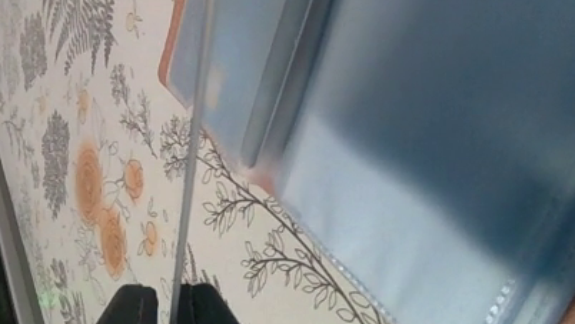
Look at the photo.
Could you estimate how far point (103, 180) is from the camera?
~10.8 inches
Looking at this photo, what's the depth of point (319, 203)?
~5.4 inches
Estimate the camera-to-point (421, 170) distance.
~4.6 inches
